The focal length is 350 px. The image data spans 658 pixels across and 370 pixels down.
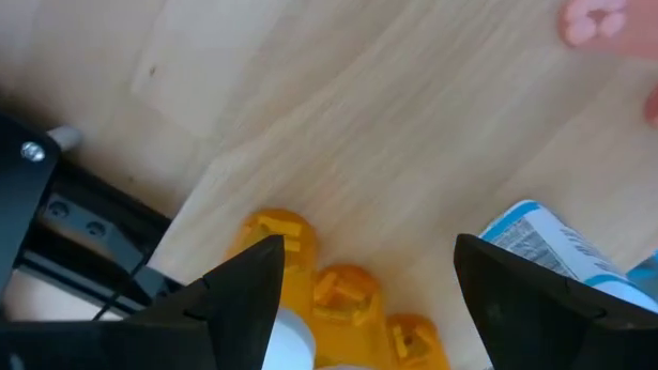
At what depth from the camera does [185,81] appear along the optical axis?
0.591 ft

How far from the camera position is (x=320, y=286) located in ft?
0.54

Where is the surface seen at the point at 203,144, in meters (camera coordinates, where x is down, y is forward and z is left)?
(-0.022, 0.194, 0.070)

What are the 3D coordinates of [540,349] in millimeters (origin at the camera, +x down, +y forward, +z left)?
(31, 63, -40)

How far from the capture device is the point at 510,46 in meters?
0.13

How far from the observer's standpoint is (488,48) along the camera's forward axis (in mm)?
126

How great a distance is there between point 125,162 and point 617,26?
9.32 inches

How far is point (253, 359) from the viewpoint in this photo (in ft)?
0.26

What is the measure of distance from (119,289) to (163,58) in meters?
0.15

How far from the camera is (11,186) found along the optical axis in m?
0.18

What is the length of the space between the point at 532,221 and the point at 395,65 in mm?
83

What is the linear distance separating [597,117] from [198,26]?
0.592 feet

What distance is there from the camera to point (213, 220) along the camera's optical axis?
0.16 metres

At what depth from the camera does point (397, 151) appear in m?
0.14

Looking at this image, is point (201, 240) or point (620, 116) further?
point (201, 240)

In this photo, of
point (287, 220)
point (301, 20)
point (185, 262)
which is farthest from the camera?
point (185, 262)

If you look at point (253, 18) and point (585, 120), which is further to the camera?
point (253, 18)

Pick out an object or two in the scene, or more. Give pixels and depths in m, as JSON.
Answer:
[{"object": "orange bottle", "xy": [350, 306], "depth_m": 0.158}]
